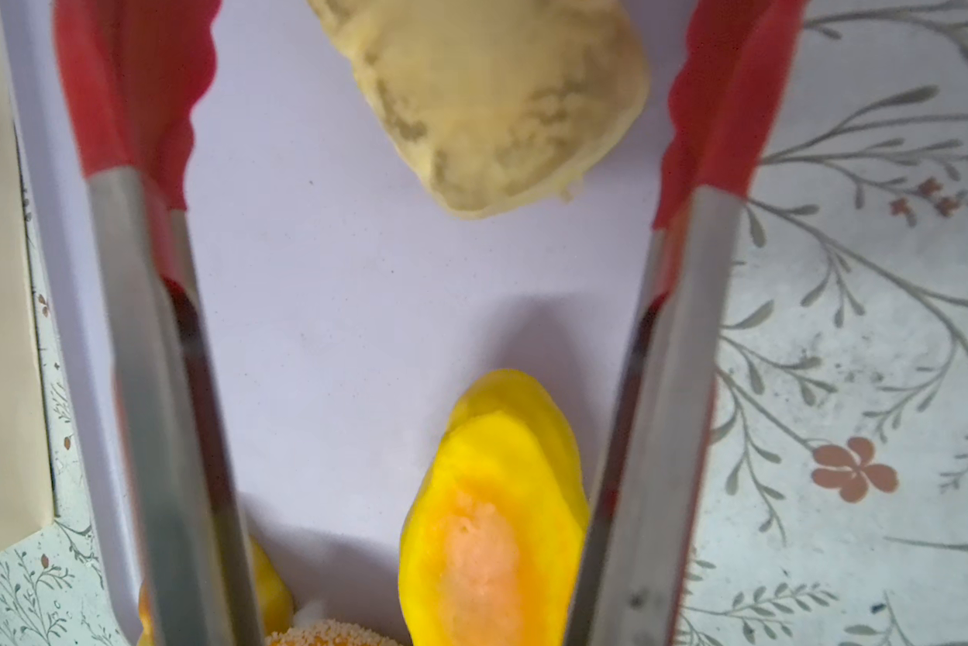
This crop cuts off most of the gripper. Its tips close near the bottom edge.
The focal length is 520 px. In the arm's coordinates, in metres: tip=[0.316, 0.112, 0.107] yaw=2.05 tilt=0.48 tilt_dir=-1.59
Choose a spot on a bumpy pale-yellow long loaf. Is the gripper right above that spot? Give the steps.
Bumpy pale-yellow long loaf: pixel (499, 89)
Going straight down, the gripper lands at: (492, 473)
Error right in the picture ≈ 0.005 m
Error up in the picture ≈ 0.089 m
Picture right, in the arm's axes = (cos(yaw), sin(yaw)) = (cos(2.05), sin(2.05)) = (-0.461, 0.887)
Picture up, in the arm's axes = (-sin(yaw), cos(yaw)) = (-0.887, -0.461)
Move = error right × picture right + error up × picture up = 0.005 × (-0.461, 0.887) + 0.089 × (-0.887, -0.461) = (-0.081, -0.037) m
New position = tip + move = (0.316, 0.112) + (-0.081, -0.037) = (0.235, 0.075) m
Distance to move = √((-0.081)² + (-0.037)²) = 0.089 m
Lined up (within 0.02 m)? 0.089 ≥ 0.02, so no
